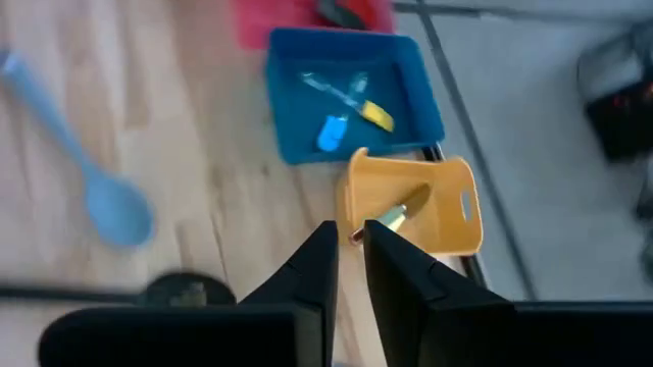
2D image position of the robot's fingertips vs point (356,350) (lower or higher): Higher
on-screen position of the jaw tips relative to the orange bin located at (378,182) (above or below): Below
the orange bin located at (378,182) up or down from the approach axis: Down
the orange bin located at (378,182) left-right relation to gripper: Right
